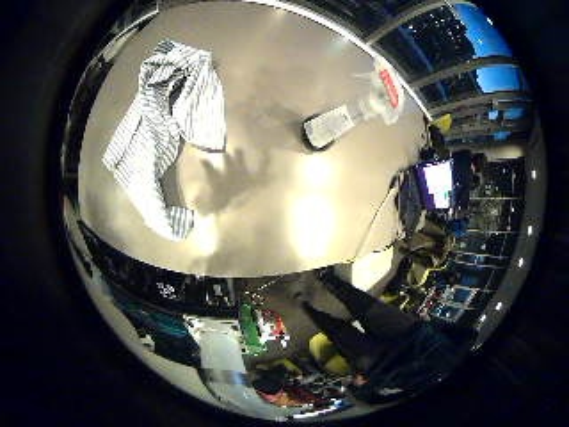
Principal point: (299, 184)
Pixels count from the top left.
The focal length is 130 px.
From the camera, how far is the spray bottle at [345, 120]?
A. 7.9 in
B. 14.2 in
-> A.
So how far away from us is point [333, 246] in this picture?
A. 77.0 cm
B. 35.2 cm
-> B.
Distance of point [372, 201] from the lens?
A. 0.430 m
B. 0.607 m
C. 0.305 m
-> A.
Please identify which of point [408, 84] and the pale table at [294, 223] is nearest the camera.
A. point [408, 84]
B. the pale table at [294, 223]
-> B.
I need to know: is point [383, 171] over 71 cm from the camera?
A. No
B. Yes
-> A.
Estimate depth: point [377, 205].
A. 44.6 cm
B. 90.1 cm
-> A.
